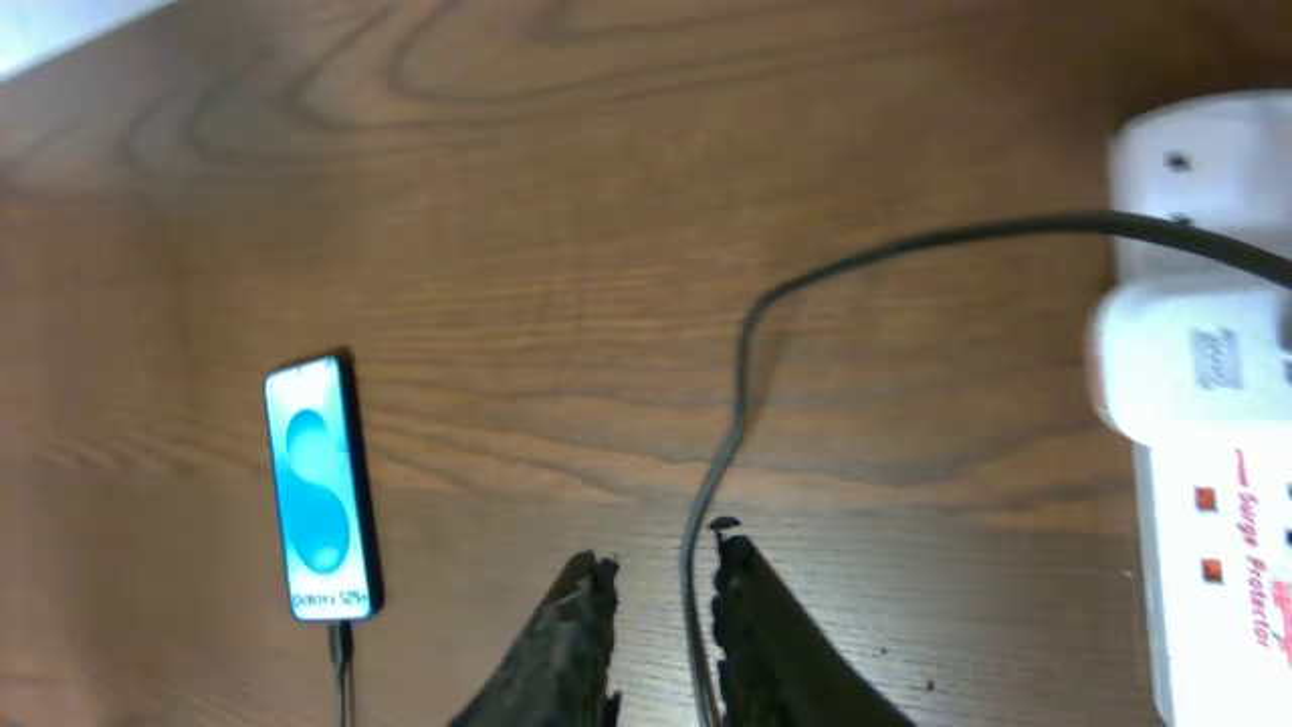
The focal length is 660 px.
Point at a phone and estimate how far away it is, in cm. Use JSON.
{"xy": [311, 396], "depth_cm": 39.9}
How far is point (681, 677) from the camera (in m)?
0.305
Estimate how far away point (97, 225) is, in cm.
52.2
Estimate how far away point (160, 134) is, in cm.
48.6
